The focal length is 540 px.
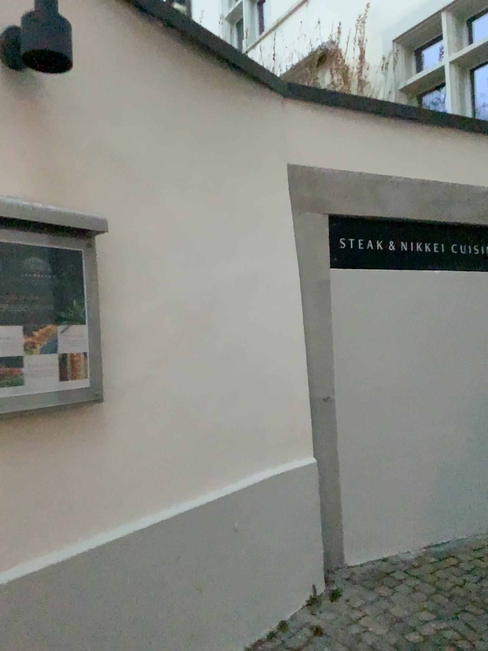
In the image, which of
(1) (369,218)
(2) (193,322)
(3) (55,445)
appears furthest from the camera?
(1) (369,218)

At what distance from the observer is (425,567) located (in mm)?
2776

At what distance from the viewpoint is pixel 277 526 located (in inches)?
92.6

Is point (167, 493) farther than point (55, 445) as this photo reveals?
Yes

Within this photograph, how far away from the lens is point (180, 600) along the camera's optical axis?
74.6 inches

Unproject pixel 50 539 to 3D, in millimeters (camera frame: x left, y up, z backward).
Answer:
(553, -613, -1552)

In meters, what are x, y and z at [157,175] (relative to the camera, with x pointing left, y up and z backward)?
(0.32, 0.56, -2.01)

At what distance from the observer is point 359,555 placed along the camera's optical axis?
284 centimetres

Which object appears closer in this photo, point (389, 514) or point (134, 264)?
point (134, 264)

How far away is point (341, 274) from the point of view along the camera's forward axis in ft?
9.41

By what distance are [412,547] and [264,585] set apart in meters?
1.13

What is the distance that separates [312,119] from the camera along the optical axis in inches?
111

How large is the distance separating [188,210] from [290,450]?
1180mm

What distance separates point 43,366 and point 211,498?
0.90 metres

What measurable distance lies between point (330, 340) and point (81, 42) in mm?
1773

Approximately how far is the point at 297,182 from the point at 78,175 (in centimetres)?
133

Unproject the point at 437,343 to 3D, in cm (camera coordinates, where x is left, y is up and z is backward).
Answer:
(-113, -10, -316)

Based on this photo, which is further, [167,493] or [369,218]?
[369,218]

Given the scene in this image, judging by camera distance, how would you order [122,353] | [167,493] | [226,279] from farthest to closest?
[226,279] → [167,493] → [122,353]

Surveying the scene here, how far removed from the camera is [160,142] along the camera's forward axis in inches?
80.3

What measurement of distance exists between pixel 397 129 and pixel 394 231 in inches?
22.8

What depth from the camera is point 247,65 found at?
2485 millimetres

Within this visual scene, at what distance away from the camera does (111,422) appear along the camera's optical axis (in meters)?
1.75
